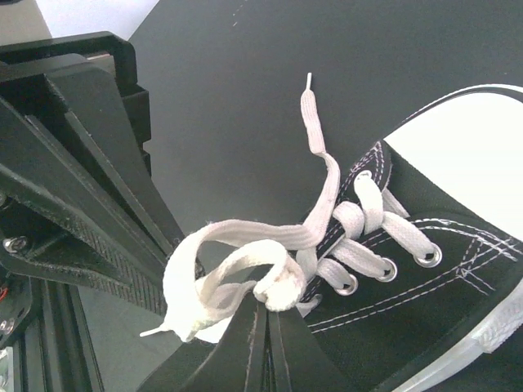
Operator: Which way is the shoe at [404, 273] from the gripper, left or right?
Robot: Right
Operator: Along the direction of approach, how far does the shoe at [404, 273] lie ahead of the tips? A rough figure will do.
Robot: 3 centimeters
